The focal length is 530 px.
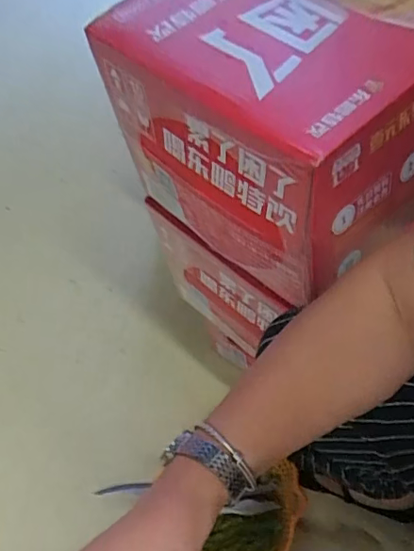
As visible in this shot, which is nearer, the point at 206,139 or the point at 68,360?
the point at 206,139

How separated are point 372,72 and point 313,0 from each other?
0.370 ft

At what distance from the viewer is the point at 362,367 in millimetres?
342

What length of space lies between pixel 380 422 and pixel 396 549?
409 millimetres

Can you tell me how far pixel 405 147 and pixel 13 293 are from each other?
0.828 metres

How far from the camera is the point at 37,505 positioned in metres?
0.863

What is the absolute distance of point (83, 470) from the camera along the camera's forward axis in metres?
0.884

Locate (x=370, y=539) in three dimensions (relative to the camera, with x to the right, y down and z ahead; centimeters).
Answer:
(23.2, 37.7, 69.3)

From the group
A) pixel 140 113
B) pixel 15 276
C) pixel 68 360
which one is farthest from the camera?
pixel 15 276

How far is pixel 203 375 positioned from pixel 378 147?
57.7cm

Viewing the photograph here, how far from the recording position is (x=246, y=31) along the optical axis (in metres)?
0.464

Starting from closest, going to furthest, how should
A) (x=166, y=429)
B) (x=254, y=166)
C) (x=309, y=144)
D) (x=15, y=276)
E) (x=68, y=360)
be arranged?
(x=309, y=144) → (x=254, y=166) → (x=166, y=429) → (x=68, y=360) → (x=15, y=276)

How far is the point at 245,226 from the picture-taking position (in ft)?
1.584

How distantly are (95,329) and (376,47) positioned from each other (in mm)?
693

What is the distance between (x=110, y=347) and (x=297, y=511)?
1.462 feet

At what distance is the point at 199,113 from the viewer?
43.7cm

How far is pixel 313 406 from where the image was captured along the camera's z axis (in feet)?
1.082

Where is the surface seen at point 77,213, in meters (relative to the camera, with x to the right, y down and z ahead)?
(-0.259, -0.120, 1.159)

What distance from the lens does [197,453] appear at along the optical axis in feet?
1.008

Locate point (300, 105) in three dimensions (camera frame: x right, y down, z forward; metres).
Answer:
(0.068, -0.119, 0.394)

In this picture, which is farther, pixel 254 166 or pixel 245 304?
pixel 245 304

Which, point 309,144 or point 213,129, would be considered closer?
point 309,144

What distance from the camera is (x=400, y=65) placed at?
407mm
